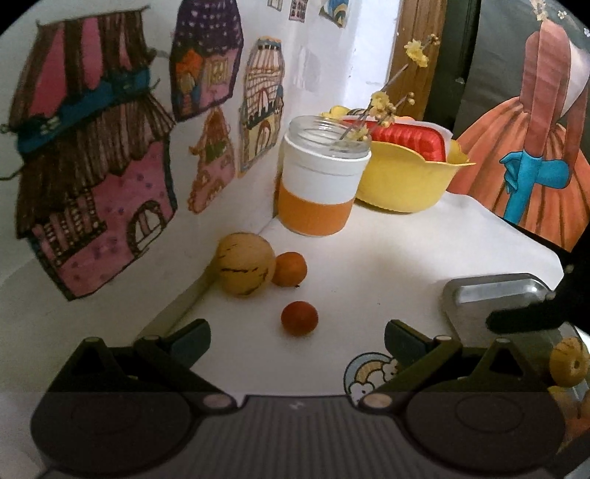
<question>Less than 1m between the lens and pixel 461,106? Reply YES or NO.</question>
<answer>YES</answer>
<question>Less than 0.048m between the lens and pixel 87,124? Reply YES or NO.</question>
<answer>NO</answer>
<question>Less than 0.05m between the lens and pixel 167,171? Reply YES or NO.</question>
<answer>NO</answer>
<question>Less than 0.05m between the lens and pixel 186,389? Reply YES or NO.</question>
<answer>NO</answer>
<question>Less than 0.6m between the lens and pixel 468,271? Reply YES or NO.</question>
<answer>YES</answer>
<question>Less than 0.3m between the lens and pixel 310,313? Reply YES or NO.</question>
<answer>YES</answer>
